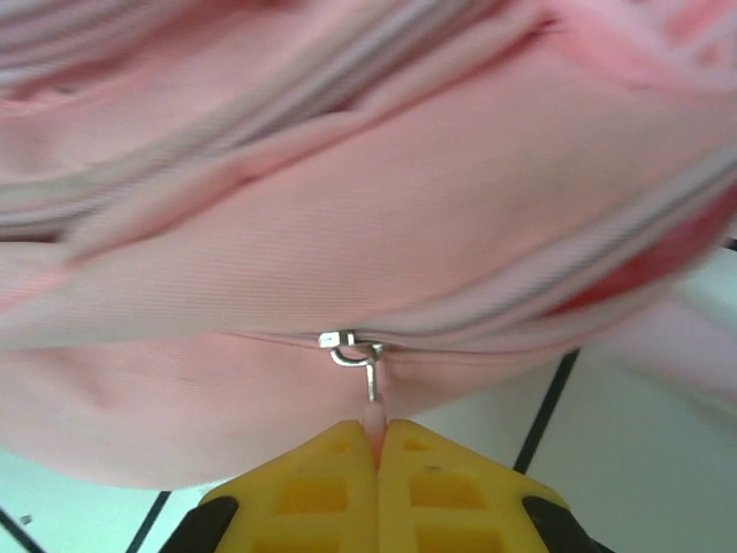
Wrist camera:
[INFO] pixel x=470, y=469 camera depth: 70 millimetres.
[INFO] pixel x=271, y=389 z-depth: 120 millimetres.
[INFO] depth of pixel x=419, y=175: 104 millimetres.
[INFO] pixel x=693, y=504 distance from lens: 123 millimetres.
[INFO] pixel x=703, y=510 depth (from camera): 122 millimetres.
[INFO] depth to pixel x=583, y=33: 122 millimetres.
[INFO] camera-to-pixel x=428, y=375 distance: 121 millimetres.
